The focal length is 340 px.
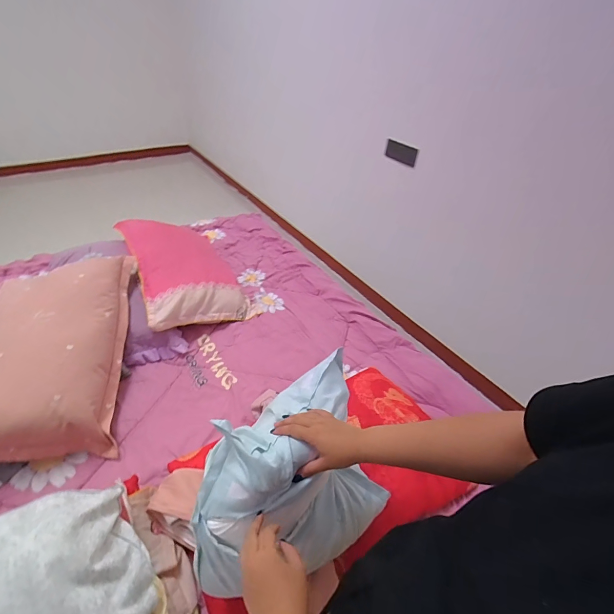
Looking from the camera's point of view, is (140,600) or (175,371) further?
(175,371)

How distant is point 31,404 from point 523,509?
3.040ft

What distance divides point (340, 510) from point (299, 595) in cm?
23.2

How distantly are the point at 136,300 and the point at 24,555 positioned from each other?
2.454 feet

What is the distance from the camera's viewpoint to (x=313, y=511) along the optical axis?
53.4cm

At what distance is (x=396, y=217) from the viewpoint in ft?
6.178

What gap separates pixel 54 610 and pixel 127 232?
3.796 feet

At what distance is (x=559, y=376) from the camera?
124.2cm

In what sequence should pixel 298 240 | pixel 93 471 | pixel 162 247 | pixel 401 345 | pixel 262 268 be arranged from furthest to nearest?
pixel 298 240 → pixel 262 268 → pixel 162 247 → pixel 401 345 → pixel 93 471

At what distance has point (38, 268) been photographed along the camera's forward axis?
136.2cm

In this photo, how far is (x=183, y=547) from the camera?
25.35 inches

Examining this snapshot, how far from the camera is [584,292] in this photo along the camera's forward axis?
1033 mm

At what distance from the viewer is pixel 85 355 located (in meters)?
0.837

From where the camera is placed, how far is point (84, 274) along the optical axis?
96.0cm

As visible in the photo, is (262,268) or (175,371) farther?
(262,268)

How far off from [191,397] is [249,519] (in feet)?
1.834

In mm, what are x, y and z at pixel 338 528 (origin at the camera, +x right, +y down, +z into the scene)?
(53, 384, 565)

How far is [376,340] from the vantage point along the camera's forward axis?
1136 millimetres

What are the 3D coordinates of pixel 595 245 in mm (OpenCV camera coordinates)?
(709, -145, 899)

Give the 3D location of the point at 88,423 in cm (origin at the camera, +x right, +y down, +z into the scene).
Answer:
(-51.7, 27.8, 75.8)

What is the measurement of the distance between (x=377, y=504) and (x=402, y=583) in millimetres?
367

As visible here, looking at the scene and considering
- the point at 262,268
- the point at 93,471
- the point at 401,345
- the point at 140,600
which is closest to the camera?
the point at 140,600

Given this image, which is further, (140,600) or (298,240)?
(298,240)
